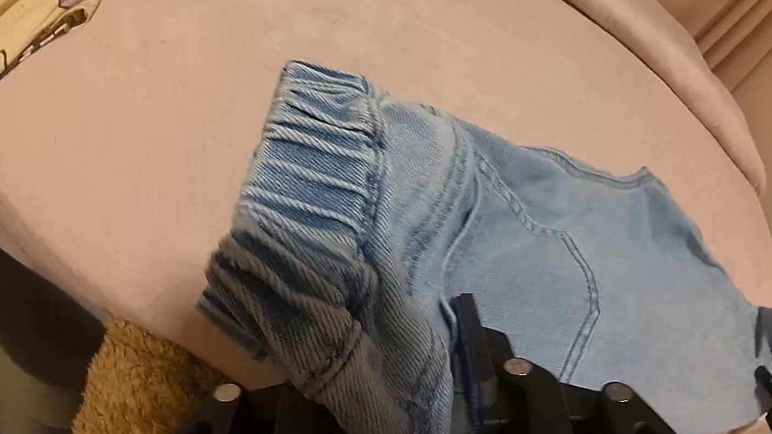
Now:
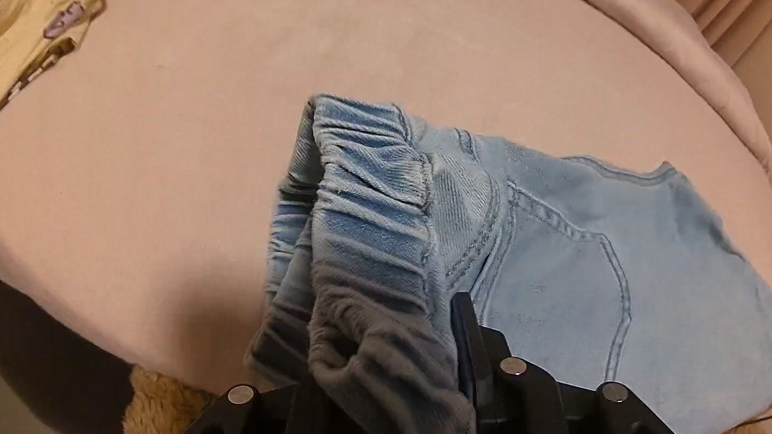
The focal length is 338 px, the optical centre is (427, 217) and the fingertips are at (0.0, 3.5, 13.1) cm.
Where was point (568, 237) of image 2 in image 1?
[528, 229]
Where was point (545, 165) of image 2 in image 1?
[509, 154]
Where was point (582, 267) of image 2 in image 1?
[544, 257]
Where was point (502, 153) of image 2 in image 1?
[464, 133]
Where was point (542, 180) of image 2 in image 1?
[505, 169]
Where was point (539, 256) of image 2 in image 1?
[499, 241]
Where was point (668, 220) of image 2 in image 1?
[642, 225]
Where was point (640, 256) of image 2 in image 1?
[609, 255]
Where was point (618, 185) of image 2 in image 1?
[587, 185]
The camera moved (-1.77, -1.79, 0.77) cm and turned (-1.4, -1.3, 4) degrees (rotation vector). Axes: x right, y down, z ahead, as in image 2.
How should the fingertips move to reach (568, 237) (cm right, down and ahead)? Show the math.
Match in image 1: (528, 229)
Lens distortion: too large to triangulate
Estimated depth: about 16.9 cm
Right of the camera: about 7.5 cm
Down from the camera: about 1.1 cm
Offset = (right, down, depth) - fingertips = (7.5, 1.1, 16.9) - (0.0, 3.5, 13.1) = (7.5, -2.4, 3.8) cm
Between the fingers? no
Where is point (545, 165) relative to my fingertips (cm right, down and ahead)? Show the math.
Match in image 1: (509, 154)
Lens distortion: too large to triangulate
Estimated depth: about 17.1 cm
Right of the camera: about 6.3 cm
Down from the camera: about -2.8 cm
Offset = (right, down, depth) - fingertips = (6.3, -2.8, 17.1) - (0.0, 3.5, 13.1) = (6.3, -6.3, 4.0) cm
Between the fingers? no
